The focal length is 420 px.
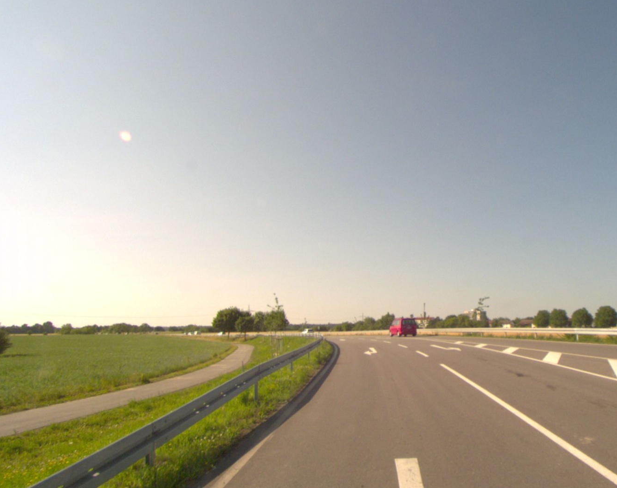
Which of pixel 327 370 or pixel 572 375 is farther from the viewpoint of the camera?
pixel 327 370

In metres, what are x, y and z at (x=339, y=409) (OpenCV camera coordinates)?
(0.62, 3.17, 7.91)

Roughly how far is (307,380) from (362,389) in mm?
1788

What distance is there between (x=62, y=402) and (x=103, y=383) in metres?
4.17

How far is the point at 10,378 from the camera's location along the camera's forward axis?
27.4 metres

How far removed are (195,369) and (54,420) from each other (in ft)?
70.3

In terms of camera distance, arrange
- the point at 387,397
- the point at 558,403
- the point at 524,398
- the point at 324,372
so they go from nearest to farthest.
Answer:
the point at 558,403, the point at 524,398, the point at 387,397, the point at 324,372

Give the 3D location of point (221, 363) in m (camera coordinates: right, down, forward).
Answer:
(-7.98, 11.42, 41.86)

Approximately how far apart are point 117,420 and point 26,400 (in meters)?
6.26

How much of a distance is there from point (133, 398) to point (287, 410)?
12.2m

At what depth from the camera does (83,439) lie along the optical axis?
1052 cm

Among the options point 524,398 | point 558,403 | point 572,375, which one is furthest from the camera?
point 572,375

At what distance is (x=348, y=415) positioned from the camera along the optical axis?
7.25 metres

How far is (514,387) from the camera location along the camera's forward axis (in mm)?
8845

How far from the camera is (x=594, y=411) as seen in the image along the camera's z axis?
6.06 metres

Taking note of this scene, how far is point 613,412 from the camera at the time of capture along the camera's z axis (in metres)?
5.90

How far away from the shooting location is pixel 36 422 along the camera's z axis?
1308 centimetres

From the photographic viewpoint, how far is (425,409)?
727 centimetres

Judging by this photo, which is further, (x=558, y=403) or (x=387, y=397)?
(x=387, y=397)

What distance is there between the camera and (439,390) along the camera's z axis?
9010mm

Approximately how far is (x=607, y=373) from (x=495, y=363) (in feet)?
13.1

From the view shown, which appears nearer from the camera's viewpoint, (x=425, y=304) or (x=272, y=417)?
(x=272, y=417)

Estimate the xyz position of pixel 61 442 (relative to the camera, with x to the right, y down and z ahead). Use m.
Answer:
(-5.40, 4.47, 10.14)
